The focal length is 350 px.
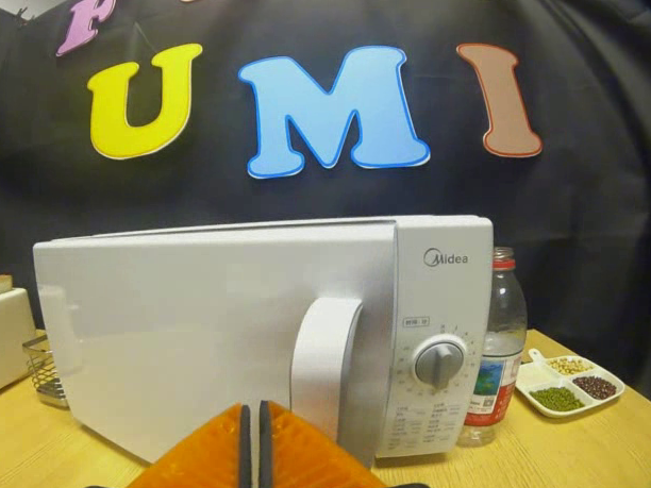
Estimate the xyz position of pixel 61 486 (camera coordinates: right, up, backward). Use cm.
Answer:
(-22.6, -25.6, -16.9)

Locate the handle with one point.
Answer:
(326, 366)

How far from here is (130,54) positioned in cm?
62.1

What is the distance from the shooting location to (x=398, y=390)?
243 mm

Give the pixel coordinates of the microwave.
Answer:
[245,331]

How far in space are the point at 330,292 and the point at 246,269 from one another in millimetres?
42

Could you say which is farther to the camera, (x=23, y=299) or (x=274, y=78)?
(x=274, y=78)

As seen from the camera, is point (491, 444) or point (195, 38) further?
point (195, 38)

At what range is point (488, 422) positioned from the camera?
26.5cm

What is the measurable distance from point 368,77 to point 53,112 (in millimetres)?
754

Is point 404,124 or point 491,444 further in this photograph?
point 404,124

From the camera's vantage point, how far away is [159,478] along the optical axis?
67 mm

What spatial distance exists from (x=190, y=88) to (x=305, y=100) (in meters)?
0.243

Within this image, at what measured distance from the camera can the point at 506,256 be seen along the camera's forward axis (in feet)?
0.893

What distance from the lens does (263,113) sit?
610mm

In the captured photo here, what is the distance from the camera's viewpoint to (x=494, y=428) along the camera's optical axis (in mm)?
267

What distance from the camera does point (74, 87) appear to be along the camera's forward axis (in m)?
0.622

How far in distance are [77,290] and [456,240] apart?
0.912 ft

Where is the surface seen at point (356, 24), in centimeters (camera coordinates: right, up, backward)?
(9.5, 52.2, -59.0)
